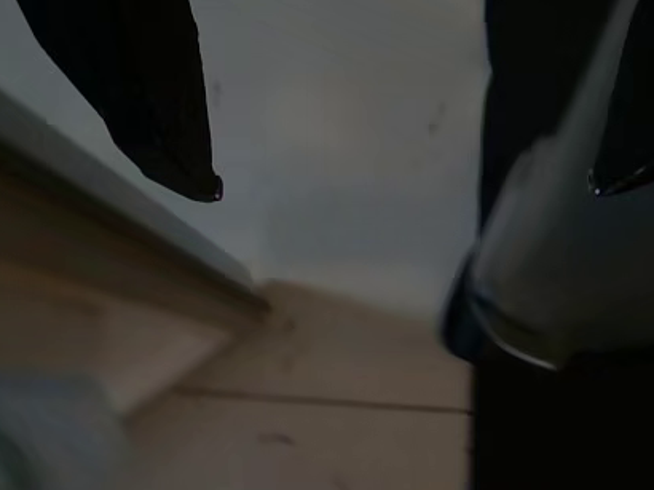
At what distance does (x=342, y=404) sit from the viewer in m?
0.61

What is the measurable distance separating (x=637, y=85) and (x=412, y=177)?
22.26 inches

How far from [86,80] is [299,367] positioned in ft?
1.85

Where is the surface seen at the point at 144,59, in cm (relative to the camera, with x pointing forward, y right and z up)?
(8.1, -2.3, 2.3)

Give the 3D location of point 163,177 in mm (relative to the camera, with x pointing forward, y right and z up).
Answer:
(103, -26, 11)

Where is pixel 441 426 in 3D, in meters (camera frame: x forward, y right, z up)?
(0.598, 0.110, -0.175)

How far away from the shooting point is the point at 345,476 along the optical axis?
60.1cm

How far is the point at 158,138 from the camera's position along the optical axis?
0.299 feet

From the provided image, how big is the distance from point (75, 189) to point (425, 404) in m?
0.47

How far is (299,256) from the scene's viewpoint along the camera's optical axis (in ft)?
2.13

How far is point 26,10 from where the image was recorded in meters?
0.07

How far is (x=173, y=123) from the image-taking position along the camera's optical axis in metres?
0.09

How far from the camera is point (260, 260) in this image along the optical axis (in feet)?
2.15

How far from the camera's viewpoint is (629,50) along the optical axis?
95 millimetres

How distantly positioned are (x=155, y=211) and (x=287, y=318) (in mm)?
367

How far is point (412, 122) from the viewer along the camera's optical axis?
0.67m
